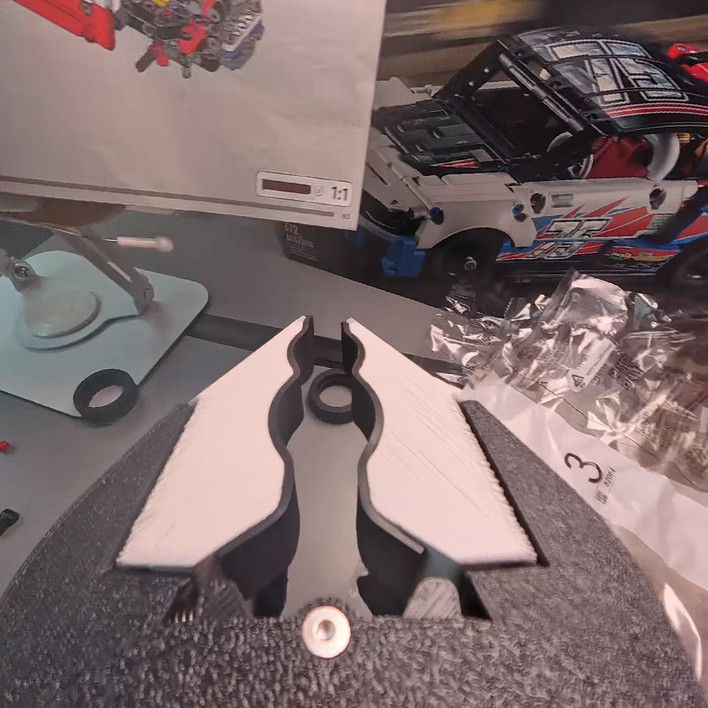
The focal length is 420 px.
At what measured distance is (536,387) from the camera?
26.2 centimetres

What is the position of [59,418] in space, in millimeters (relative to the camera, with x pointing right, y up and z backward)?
(-223, -49, -300)

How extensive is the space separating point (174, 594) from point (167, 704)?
0.049 feet

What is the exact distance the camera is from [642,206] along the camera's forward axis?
0.257 m

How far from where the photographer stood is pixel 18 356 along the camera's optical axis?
337 millimetres

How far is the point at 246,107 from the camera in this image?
0.191 m

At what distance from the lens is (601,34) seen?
21.6 cm

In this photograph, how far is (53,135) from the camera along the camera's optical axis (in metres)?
0.183

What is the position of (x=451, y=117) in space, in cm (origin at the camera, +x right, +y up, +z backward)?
(5.9, 14.9, -27.1)

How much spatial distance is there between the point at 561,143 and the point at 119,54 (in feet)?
0.769

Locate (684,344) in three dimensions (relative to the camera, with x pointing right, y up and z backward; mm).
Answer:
(194, 5, -259)

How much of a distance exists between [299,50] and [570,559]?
0.209m

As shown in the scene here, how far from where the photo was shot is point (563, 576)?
0.063 meters

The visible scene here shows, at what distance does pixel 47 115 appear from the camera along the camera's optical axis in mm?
180

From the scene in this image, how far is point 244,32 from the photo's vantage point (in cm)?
17.9

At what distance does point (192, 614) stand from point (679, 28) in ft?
0.957
